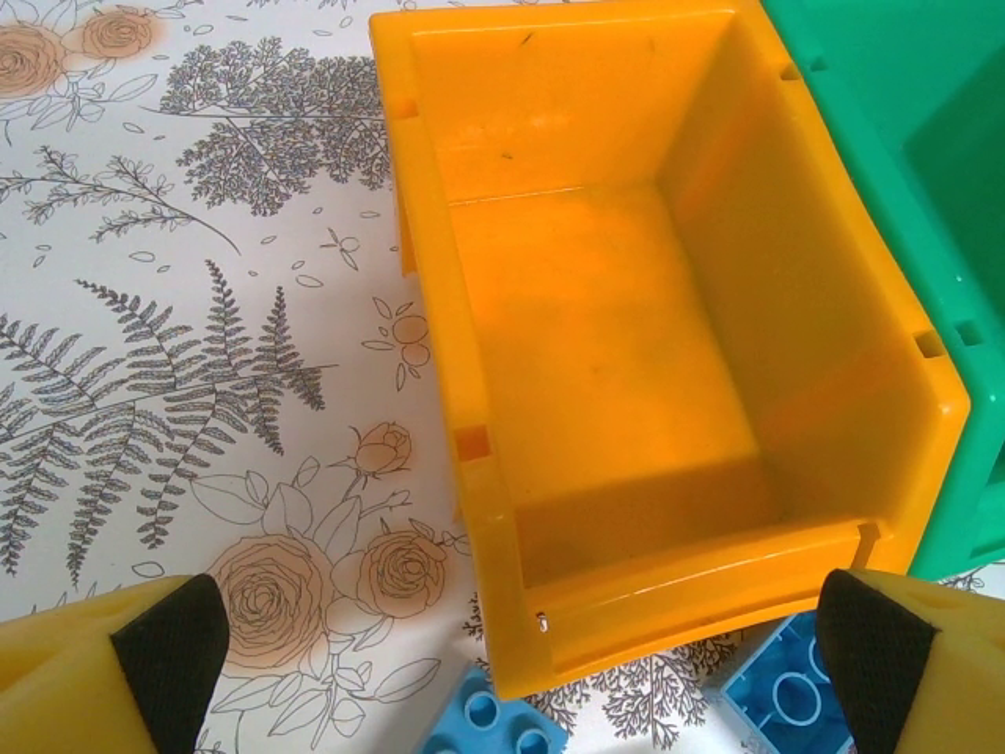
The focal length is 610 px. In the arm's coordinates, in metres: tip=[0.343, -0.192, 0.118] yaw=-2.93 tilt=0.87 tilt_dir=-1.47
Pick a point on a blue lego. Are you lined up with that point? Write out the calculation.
Blue lego: pixel (476, 723)
Where the gripper would land if lowered straight down: (493, 614)
Error right in the picture ≈ 0.000 m
Error up in the picture ≈ -0.025 m
Picture right, in the arm's axes = (cos(yaw), sin(yaw)) = (cos(-2.93), sin(-2.93)) = (-0.978, -0.210)
Picture up, in the arm's axes = (-sin(yaw), cos(yaw)) = (0.210, -0.978)
Move = error right · picture right + error up · picture up = 0.000 · (-0.978, -0.210) + (-0.025) · (0.210, -0.978) = (-0.005, 0.024) m
New position = tip + move = (0.343, -0.192) + (-0.005, 0.024) = (0.338, -0.168) m
Length of the move = √((-0.005)² + 0.024²) = 0.025 m
Lined up (within 0.02 m)? 0.025 ≥ 0.02, so no
